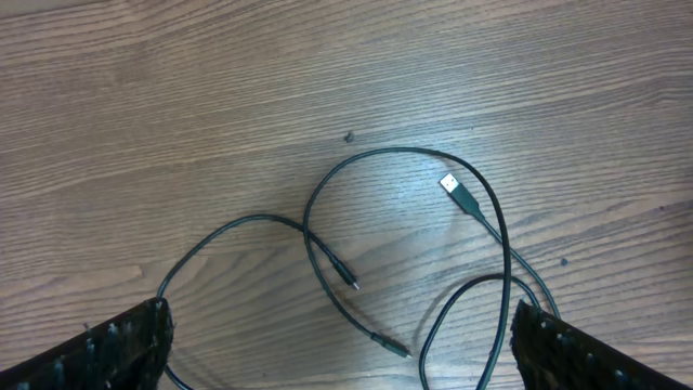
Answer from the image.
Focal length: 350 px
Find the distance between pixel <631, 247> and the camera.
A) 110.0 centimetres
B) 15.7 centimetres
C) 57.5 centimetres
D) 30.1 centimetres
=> D
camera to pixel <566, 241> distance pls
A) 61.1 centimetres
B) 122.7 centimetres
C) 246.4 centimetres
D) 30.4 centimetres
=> D
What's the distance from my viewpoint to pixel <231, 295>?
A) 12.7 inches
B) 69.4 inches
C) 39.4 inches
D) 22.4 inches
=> A
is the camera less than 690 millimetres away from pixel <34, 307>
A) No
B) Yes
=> B
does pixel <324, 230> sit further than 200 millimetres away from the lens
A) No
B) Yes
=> B
